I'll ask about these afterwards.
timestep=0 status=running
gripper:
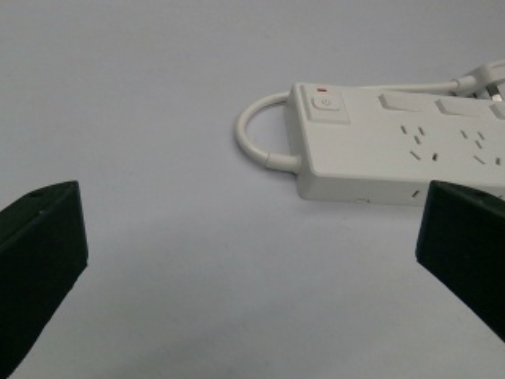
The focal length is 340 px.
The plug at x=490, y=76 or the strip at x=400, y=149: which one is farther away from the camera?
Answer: the plug
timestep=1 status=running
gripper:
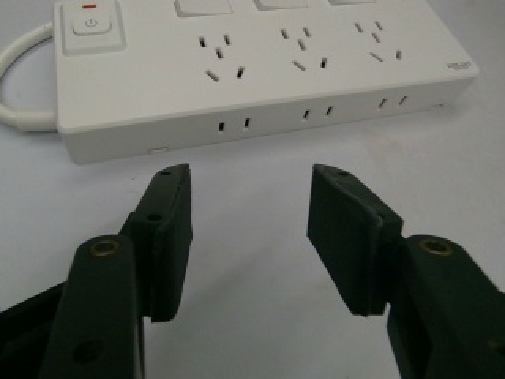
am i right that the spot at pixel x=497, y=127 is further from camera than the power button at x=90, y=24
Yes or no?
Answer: yes
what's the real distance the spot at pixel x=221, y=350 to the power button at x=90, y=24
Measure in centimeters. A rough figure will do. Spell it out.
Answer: sixteen centimetres
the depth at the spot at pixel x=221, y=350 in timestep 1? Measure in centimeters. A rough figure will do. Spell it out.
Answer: thirteen centimetres
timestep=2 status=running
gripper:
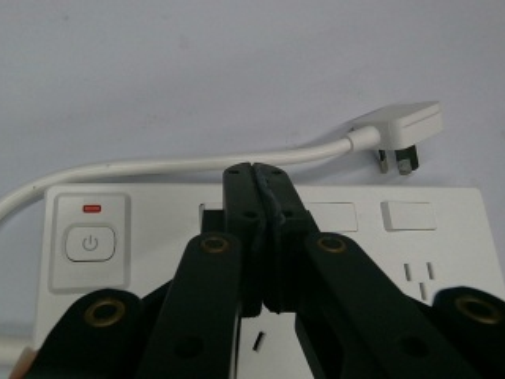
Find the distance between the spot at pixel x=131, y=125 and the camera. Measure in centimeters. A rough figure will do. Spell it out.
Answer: seventeen centimetres
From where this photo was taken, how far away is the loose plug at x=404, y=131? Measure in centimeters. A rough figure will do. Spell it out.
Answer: eighteen centimetres
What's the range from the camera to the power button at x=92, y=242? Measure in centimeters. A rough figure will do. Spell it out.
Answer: thirteen centimetres
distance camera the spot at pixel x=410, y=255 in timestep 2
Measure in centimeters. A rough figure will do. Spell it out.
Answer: seventeen centimetres
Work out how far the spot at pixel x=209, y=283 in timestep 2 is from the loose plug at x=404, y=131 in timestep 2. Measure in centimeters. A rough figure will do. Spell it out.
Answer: fifteen centimetres
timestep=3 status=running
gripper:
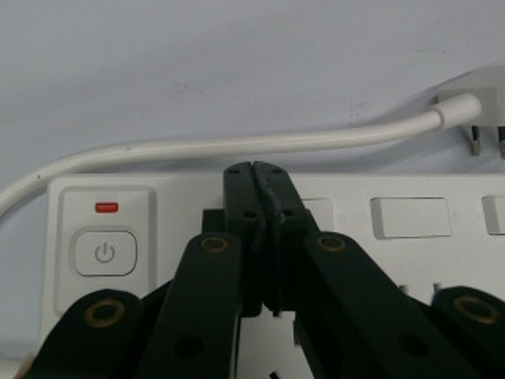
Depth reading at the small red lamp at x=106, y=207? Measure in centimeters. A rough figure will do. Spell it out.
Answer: ten centimetres
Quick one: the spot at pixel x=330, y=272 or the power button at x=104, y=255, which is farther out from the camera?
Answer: the power button at x=104, y=255
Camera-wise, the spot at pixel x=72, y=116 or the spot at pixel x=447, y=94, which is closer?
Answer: the spot at pixel x=72, y=116
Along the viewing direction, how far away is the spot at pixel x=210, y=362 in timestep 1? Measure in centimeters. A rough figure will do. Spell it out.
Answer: thirteen centimetres
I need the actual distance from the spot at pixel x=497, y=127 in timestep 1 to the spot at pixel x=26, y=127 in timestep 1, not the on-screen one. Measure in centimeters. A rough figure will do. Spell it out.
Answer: twenty-five centimetres
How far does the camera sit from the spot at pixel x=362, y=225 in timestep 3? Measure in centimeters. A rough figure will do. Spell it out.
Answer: twelve centimetres
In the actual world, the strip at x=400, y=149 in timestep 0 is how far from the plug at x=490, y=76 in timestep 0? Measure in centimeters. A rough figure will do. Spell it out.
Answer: thirteen centimetres
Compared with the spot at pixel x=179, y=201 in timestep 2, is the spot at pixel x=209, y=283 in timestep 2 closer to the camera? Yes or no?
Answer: yes
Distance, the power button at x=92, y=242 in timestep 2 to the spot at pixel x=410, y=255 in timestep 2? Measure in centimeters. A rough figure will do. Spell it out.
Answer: fourteen centimetres
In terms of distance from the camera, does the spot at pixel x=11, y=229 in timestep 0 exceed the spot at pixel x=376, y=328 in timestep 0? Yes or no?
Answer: no
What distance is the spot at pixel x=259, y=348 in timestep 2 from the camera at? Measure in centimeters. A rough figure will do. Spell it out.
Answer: fourteen centimetres
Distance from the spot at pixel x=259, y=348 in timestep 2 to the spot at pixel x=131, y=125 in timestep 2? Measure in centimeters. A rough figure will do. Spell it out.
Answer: twelve centimetres
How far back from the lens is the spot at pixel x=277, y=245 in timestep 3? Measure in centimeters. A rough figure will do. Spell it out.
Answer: eight centimetres
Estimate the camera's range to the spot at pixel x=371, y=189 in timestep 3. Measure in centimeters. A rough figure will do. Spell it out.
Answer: twelve centimetres
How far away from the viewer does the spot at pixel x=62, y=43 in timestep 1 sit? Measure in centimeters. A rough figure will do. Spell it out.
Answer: fifteen centimetres
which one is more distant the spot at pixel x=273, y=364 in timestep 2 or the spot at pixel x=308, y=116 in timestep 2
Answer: the spot at pixel x=308, y=116 in timestep 2
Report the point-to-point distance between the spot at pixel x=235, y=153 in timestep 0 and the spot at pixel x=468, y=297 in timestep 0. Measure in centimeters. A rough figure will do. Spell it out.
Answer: seventeen centimetres
